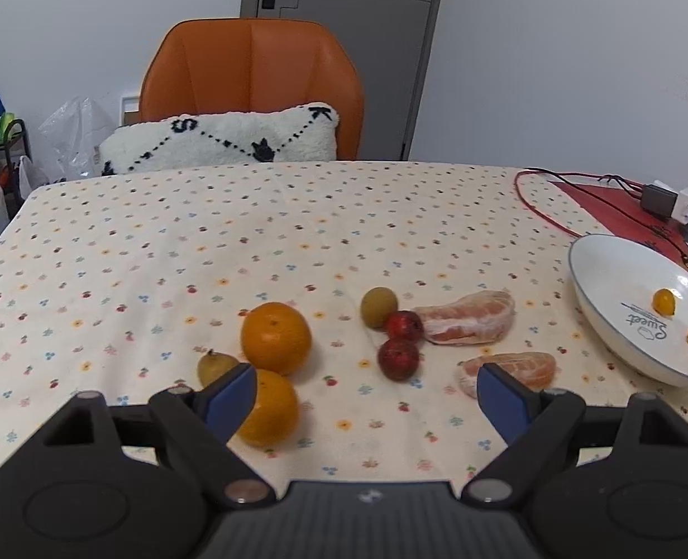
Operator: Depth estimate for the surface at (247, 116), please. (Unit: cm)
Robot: Maybe 74.8 centimetres.
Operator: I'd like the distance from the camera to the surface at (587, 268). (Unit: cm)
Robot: Approximately 34.0 centimetres.
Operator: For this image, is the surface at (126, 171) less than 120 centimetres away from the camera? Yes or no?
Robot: yes
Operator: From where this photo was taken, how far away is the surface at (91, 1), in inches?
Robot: Close to 45.7 inches.
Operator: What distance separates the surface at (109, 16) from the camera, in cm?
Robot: Looks like 123.4 centimetres.
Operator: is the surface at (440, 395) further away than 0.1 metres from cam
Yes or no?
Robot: yes
